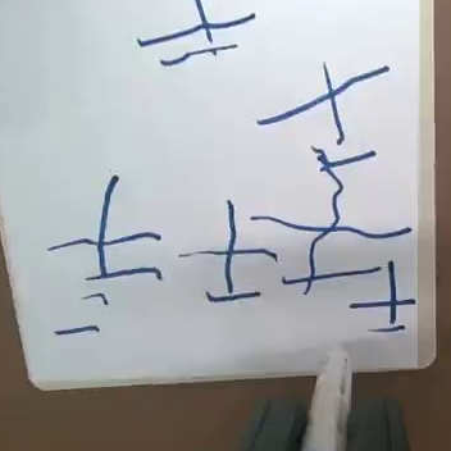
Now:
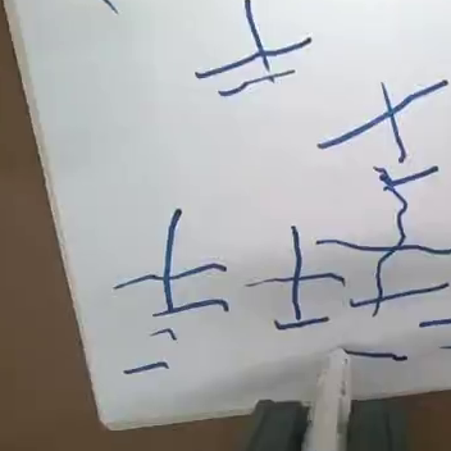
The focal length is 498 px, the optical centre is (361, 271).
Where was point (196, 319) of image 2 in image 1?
[129, 286]
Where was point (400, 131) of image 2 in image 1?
[339, 113]
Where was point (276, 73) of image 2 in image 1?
[218, 46]
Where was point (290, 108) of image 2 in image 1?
[231, 82]
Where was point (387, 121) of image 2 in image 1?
[327, 102]
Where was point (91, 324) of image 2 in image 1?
[24, 284]
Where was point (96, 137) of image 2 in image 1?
[35, 97]
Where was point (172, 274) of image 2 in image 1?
[106, 240]
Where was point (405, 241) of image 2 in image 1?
[339, 223]
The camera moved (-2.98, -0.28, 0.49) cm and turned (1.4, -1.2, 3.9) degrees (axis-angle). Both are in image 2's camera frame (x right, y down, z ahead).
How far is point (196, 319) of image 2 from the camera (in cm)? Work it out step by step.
In image 1: (129, 286)
Lens distortion: small
Without the rotation = (129, 286) rotated by (-1.4, 1.2, -3.9) degrees = (143, 313)
Shift in x = 143 − 196 = -53 px
Pixels from centre = 143 − 361 = -218 px
Depth = (focal length × move right − pixels from centre × move ahead) ÷ shift = (498 × (-2.98) − (-218) × 0.49) ÷ (-53) = (-1484.04 − (-106.82)) ÷ (-53) = -1377.22 ÷ (-53) = 26.0 cm
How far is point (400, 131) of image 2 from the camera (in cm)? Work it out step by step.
In image 1: (339, 113)
Lens distortion: small
Without the rotation = (339, 113) rotated by (-1.4, 1.2, -3.9) degrees = (339, 128)
Shift in x = 339 − 400 = -61 px
Pixels from centre = 339 − 361 = -22 px
Depth = (focal length × move right − pixels from centre × move ahead) ÷ shift = (498 × (-2.98) − (-22) × 0.49) ÷ (-61) = (-1484.04 − (-10.78)) ÷ (-61) = -1473.26 ÷ (-61) = 24.2 cm
